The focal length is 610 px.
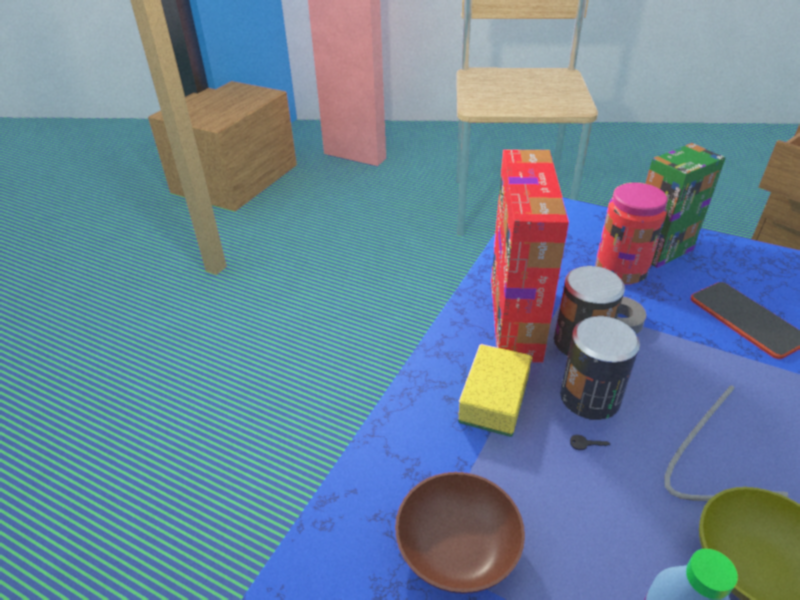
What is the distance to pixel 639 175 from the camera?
2533 millimetres

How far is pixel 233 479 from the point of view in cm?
145.6

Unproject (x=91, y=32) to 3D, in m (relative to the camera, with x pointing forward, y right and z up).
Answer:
(2.818, -1.414, 1.226)

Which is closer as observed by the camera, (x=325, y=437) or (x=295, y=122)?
(x=325, y=437)

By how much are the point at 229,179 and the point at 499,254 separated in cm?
168.7

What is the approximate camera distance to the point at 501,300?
2.615 ft

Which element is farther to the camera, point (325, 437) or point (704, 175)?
point (325, 437)

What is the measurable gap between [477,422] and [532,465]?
0.261 ft

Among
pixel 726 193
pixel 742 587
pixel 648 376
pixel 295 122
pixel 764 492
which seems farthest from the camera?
pixel 295 122

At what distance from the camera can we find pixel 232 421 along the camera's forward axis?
158.9 centimetres

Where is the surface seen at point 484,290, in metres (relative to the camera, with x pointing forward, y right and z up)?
(0.945, 0.130, 0.015)

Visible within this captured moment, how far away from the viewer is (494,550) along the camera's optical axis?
61.9 cm

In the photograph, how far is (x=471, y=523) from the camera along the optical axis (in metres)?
0.64

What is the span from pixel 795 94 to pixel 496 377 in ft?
9.32

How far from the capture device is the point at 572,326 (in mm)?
793

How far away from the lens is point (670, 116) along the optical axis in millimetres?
2898

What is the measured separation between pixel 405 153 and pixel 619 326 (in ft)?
7.00
